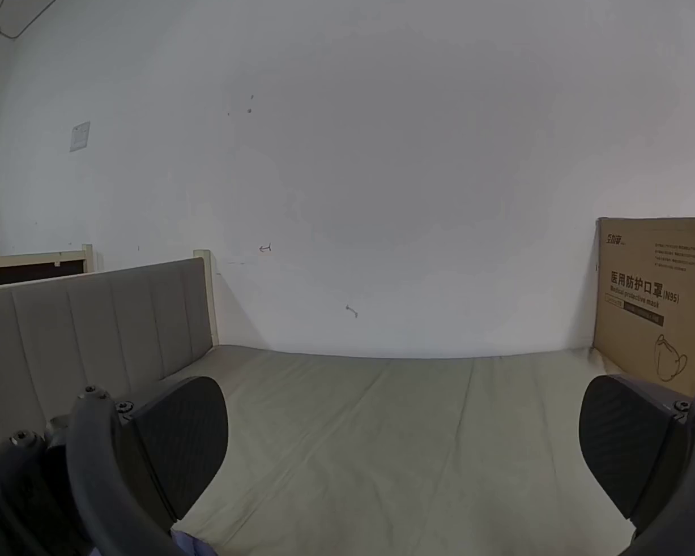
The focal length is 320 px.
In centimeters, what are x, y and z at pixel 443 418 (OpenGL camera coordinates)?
(22.4, -35.8, -73.9)

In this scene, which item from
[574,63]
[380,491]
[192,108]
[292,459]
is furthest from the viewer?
[192,108]

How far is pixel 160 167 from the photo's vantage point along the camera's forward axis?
1.27 meters

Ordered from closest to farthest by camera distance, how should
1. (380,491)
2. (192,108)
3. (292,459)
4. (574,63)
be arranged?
1. (380,491)
2. (292,459)
3. (574,63)
4. (192,108)

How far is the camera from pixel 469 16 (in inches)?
34.72

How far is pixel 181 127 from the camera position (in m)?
1.22

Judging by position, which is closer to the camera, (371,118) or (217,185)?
(371,118)

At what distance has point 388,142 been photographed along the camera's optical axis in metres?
1.05

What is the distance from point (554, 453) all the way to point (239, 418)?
0.73 m

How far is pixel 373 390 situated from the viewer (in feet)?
3.00

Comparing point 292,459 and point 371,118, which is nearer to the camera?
point 292,459

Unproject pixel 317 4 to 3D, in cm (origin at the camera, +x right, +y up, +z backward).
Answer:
(-18.1, 111.9, -101.0)

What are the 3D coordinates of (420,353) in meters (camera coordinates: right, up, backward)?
(0.257, -0.281, -1.148)

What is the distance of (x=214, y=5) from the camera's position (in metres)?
1.10

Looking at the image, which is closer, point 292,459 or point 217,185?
point 292,459

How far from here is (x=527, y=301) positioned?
3.384 ft

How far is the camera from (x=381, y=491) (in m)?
0.52

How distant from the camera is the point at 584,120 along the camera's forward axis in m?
0.86

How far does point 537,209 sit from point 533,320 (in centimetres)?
40.9

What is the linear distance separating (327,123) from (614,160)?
3.667 ft

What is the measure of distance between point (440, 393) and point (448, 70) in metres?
1.09

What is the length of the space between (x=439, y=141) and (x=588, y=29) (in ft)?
2.81

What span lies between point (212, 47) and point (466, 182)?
1276 millimetres
